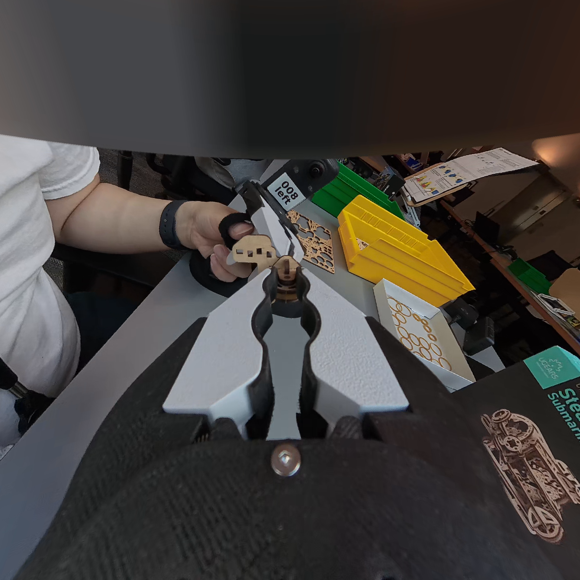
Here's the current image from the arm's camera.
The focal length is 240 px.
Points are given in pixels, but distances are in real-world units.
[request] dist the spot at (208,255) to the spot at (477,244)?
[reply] Best guess: 2.683 m.
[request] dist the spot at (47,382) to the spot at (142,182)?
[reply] Best guess: 1.685 m.
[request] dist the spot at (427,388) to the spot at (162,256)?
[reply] Best guess: 0.471 m.
